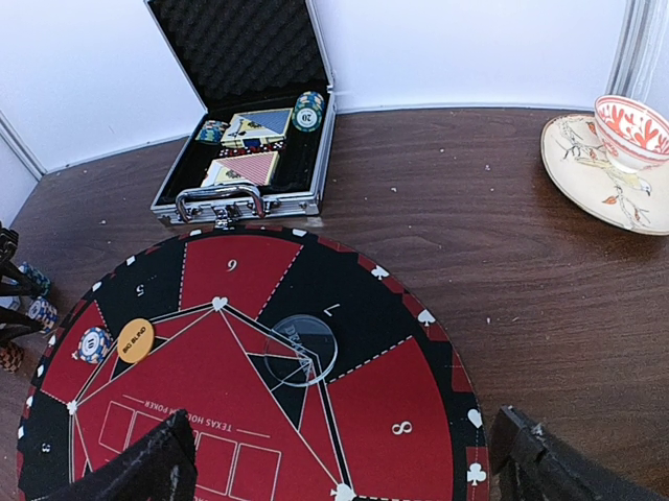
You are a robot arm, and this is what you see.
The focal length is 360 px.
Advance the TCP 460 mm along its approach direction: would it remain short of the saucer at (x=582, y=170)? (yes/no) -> No.
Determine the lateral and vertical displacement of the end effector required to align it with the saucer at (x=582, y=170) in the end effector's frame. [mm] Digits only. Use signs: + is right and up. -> (275, 34)
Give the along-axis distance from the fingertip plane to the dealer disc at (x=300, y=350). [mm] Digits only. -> 158
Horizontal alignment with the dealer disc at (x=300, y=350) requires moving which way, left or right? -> left
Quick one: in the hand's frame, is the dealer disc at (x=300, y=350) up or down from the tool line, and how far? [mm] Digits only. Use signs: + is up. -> -100
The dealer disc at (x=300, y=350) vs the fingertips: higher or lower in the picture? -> Higher.
